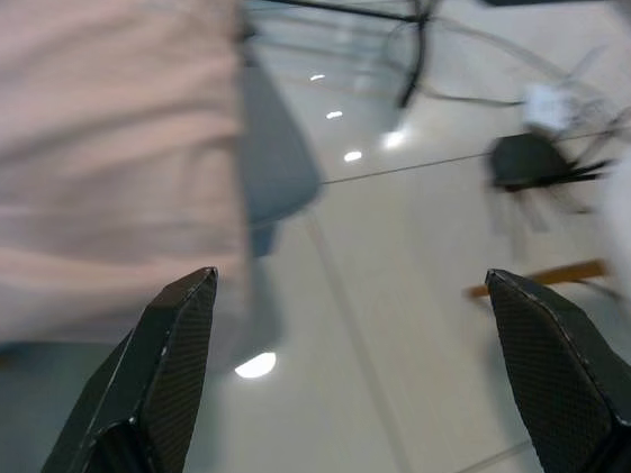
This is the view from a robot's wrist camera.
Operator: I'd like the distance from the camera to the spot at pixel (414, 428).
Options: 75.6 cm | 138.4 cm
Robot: 75.6 cm
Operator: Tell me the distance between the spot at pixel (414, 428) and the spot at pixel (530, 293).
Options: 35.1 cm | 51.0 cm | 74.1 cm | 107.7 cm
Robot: 74.1 cm
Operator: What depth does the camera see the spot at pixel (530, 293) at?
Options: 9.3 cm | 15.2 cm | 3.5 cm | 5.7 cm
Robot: 9.3 cm
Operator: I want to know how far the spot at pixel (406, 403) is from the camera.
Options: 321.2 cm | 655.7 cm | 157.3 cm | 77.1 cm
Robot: 77.1 cm
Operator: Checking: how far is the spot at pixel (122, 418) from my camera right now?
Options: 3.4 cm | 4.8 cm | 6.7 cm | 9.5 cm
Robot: 6.7 cm
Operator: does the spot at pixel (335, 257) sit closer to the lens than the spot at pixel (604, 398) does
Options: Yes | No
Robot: No
